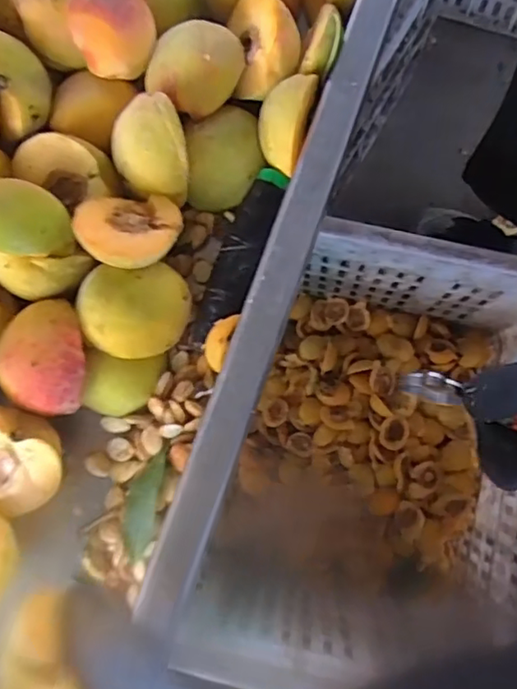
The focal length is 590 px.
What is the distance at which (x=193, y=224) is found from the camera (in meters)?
0.342

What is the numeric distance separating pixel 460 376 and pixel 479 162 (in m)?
0.244

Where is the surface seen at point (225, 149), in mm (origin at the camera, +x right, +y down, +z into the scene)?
(-18, -110, 326)

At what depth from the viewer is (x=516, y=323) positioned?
0.597 metres

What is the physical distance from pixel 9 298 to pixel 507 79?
31.32 inches

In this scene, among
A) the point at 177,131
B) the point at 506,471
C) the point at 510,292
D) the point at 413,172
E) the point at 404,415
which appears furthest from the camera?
the point at 413,172

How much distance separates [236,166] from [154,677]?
245 mm

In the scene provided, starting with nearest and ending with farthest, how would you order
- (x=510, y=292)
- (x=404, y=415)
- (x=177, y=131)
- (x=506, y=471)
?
(x=506, y=471) < (x=177, y=131) < (x=510, y=292) < (x=404, y=415)

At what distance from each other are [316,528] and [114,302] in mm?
472

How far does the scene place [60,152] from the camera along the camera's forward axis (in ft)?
1.074

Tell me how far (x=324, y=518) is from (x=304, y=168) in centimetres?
48.9

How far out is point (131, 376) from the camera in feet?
1.073

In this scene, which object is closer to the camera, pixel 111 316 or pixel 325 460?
pixel 111 316

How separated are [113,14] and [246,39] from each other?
76 mm

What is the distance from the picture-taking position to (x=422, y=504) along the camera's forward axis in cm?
65.7

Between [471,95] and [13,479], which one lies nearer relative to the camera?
[13,479]

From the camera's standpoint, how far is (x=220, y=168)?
0.329 meters

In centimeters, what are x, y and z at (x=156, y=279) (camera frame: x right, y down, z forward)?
(-5.4, -3.6, 32.2)

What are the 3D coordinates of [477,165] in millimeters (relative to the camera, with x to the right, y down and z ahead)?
(223, -182, 575)

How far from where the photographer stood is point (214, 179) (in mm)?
330

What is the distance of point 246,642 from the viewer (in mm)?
476

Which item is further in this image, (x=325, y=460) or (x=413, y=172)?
(x=413, y=172)

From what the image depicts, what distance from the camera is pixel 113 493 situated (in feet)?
1.107
